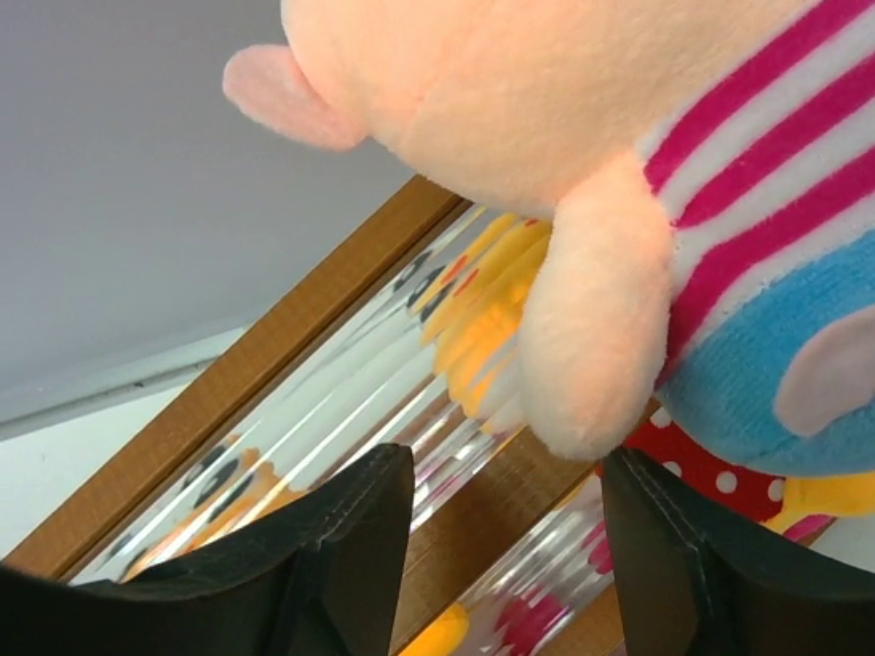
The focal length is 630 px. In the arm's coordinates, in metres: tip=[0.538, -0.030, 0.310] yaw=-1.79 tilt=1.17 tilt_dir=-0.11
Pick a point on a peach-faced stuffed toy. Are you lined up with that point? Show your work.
Peach-faced stuffed toy: at (775, 176)
Spot straight below the gripper: (509, 457)
Offset right in the image ≈ 0.056 m
Offset up in the image ≈ 0.026 m
Image right, in the arm's axes = (cos(yaw), sin(yaw)) = (cos(-1.79), sin(-1.79)) = (-0.217, -0.976)
Image up, in the arm's axes = (-sin(yaw), cos(yaw)) = (0.976, -0.217)
Move = offset right · image right + offset up · image up = 0.056 · (-0.217, -0.976) + 0.026 · (0.976, -0.217) = (0.013, -0.060) m
Target = tip + move = (0.538, -0.030) + (0.013, -0.060) = (0.551, -0.090) m
Distance to move = √(0.013² + (-0.060)²) = 0.061 m
Lined up (within 0.02 m)? 0.061 ≥ 0.02, so no
